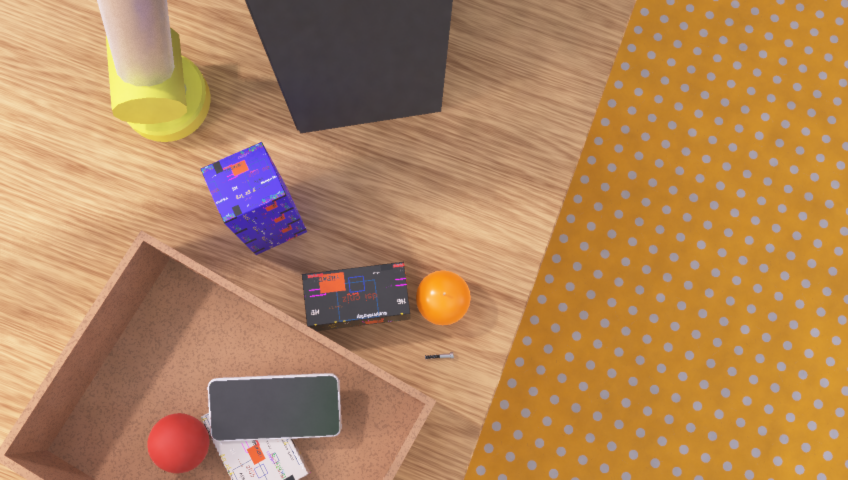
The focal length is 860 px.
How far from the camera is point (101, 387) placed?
108.7cm

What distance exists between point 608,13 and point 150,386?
0.797m

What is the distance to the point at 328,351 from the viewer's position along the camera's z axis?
110.0cm

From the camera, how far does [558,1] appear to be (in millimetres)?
1204

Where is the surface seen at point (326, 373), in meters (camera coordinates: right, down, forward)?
(-0.119, 0.163, 1.047)

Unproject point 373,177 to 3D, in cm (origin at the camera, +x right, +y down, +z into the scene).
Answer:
(-6.8, -8.4, 115.0)

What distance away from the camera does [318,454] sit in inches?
42.32

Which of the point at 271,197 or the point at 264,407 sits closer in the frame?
the point at 271,197

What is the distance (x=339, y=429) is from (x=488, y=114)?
463 mm

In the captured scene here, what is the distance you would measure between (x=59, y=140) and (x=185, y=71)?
196 mm

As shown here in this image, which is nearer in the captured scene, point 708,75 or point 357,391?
point 357,391

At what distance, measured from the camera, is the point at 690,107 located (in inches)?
73.48

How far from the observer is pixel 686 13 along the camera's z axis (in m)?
1.910

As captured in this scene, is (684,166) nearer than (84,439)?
No

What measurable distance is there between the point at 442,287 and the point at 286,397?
233 millimetres

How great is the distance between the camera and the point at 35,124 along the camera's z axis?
115.6cm

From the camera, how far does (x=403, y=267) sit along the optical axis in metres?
1.056
